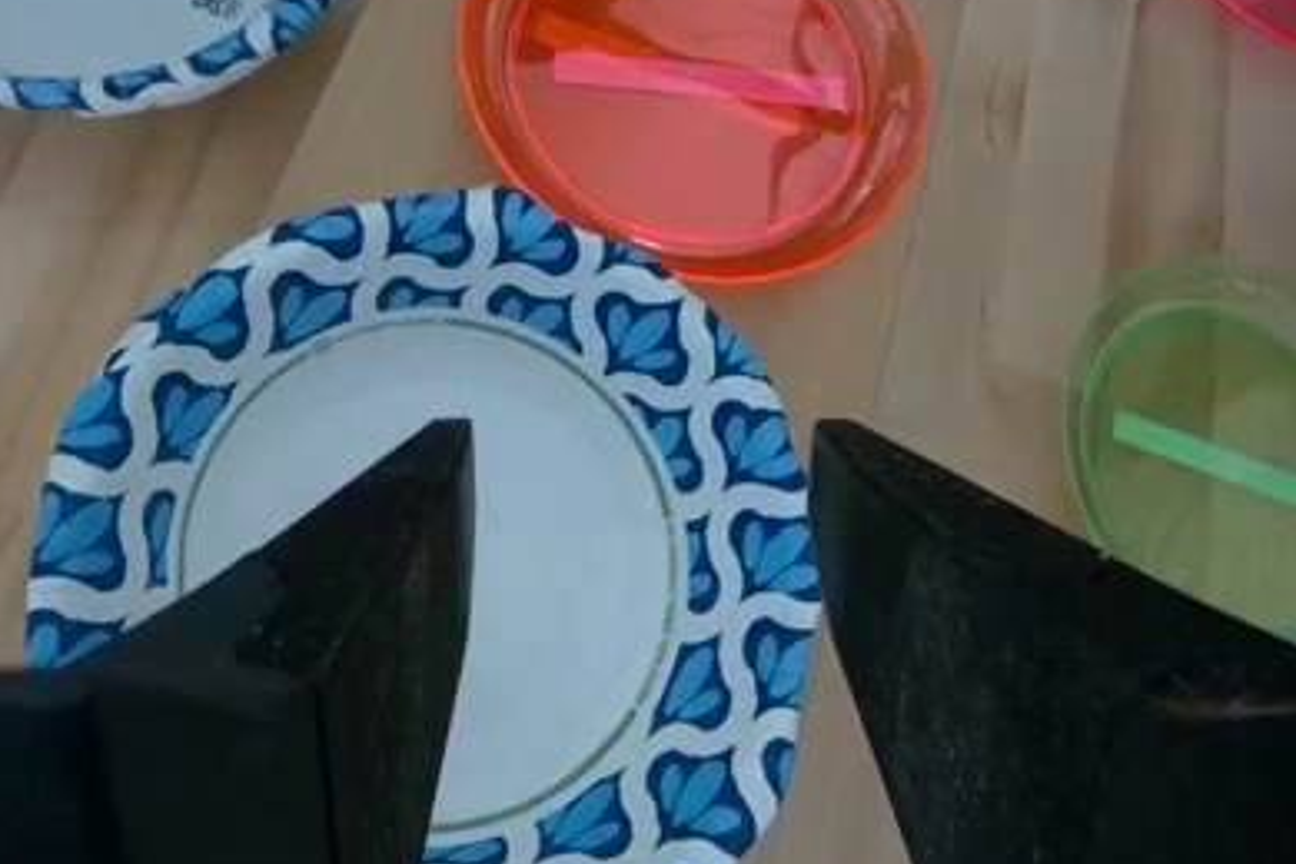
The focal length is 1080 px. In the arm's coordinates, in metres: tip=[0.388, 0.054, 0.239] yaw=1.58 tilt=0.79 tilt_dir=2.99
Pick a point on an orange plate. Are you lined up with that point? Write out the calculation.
Orange plate: at (692, 51)
Where the gripper would land if lowered vertically: (492, 663)
Offset right in the image ≈ 0.063 m
Offset up in the image ≈ 0.196 m
Image right, in the arm's axes = (cos(yaw), sin(yaw)) = (cos(1.58), sin(1.58)) = (-0.009, 1.000)
Image up, in the arm's axes = (-sin(yaw), cos(yaw)) = (-1.000, -0.009)
Move = offset right × image right + offset up × image up = 0.063 × (-0.009, 1.000) + 0.196 × (-1.000, -0.009) = (-0.197, 0.061) m
Goal = tip + move = (0.388, 0.054) + (-0.197, 0.061) = (0.191, 0.115) m
Length of the move = √((-0.197)² + 0.061²) = 0.206 m
Lined up (within 0.02 m)? 0.206 ≥ 0.02, so no
